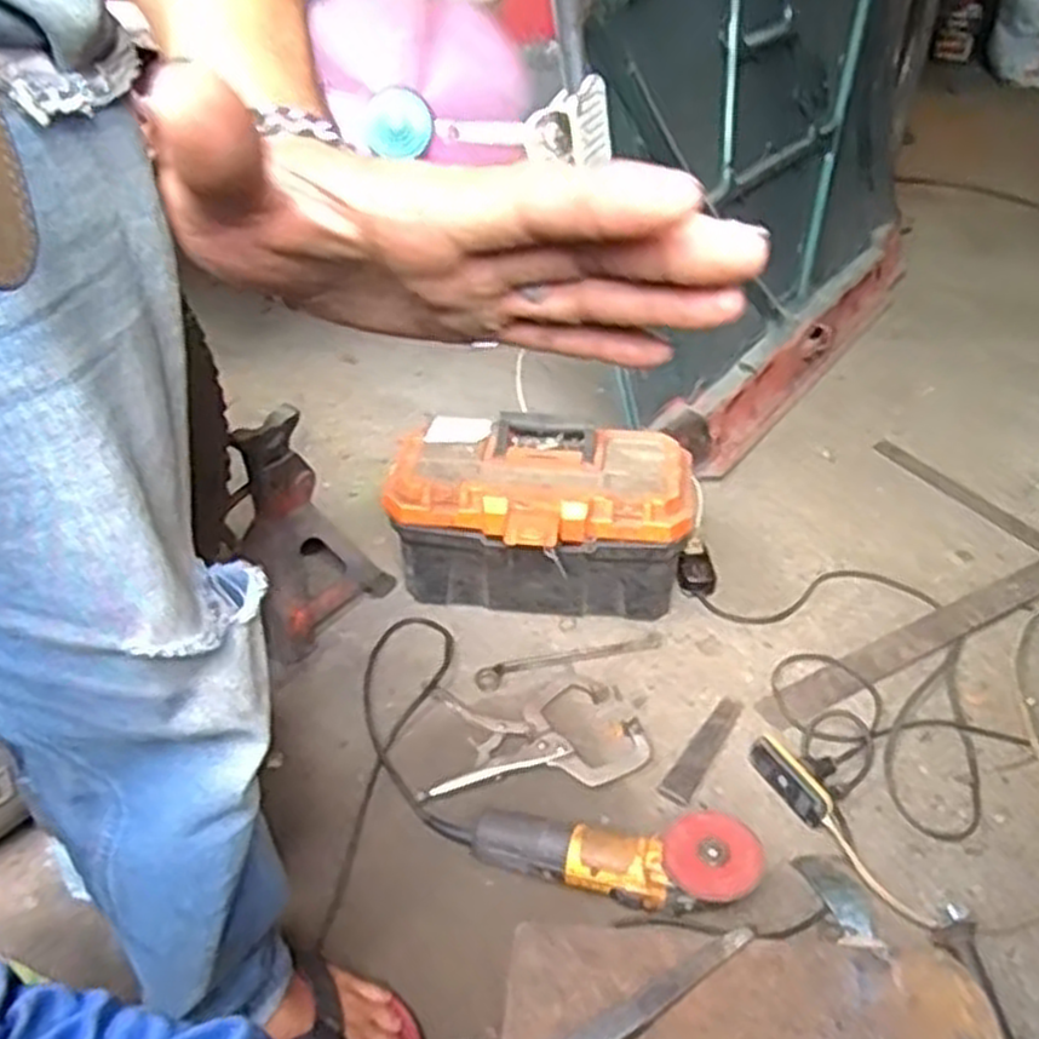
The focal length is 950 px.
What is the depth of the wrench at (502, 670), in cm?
121.6
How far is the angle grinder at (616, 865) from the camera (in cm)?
94.0
